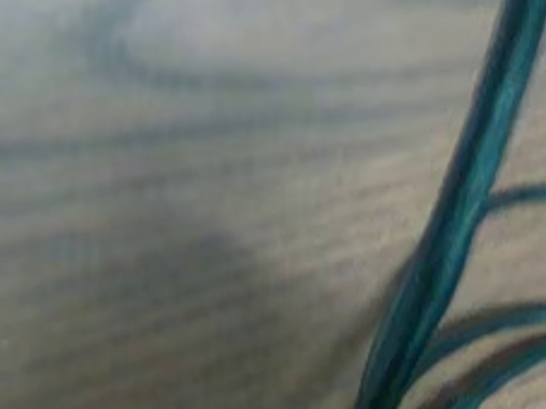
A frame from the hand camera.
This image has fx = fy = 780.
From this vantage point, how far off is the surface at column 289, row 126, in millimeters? Estimated at 219 mm.
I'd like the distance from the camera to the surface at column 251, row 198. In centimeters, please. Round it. 21 cm from the camera.
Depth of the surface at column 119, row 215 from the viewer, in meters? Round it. It's about 0.20 m away.
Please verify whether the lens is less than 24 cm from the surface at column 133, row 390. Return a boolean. True
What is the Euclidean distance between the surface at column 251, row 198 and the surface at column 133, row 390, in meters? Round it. 0.06 m
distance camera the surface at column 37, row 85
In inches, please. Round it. It's about 9 in away.
